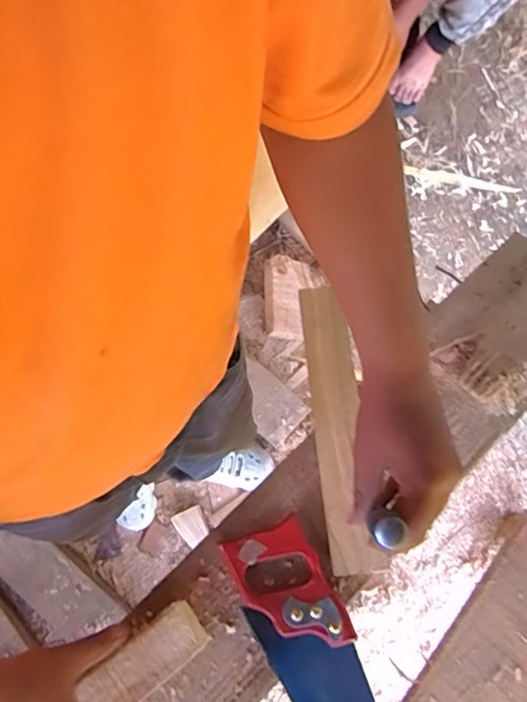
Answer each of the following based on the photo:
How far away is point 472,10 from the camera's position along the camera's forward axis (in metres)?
1.28

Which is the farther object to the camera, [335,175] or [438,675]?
[438,675]

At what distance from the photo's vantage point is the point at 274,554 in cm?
55.5

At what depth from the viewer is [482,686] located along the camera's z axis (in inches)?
20.95

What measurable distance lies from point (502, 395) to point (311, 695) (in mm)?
382

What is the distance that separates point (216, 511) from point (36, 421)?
1.06m

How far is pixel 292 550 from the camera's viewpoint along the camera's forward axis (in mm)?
554

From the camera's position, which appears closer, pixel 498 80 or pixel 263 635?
pixel 263 635

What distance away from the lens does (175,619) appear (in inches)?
20.27

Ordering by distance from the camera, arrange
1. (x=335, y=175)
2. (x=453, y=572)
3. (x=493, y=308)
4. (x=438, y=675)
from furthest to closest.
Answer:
(x=453, y=572), (x=493, y=308), (x=438, y=675), (x=335, y=175)

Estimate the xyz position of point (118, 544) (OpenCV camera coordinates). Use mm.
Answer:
(-346, 463, 1248)

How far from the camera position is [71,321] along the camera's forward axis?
23.5cm

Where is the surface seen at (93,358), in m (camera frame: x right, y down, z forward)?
(-0.084, 0.004, 0.260)

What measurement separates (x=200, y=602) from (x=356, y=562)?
0.17 m

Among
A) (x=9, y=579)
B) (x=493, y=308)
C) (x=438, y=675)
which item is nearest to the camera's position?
(x=438, y=675)

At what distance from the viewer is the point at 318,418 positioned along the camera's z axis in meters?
0.60

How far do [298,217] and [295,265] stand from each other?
38.74 inches

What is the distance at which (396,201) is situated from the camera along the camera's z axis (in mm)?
355

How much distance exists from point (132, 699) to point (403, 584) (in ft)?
2.83

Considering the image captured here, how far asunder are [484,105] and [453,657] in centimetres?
154.5

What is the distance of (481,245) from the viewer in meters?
1.51

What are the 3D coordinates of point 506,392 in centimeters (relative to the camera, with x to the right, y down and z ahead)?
(28.3, 4.8, 61.0)

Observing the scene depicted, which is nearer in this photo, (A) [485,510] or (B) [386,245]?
(B) [386,245]
